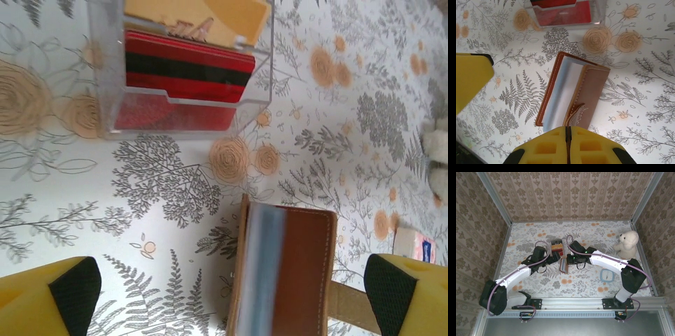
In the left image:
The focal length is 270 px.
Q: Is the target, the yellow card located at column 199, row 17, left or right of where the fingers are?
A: left
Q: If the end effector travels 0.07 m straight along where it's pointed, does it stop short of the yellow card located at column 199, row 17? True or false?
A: true
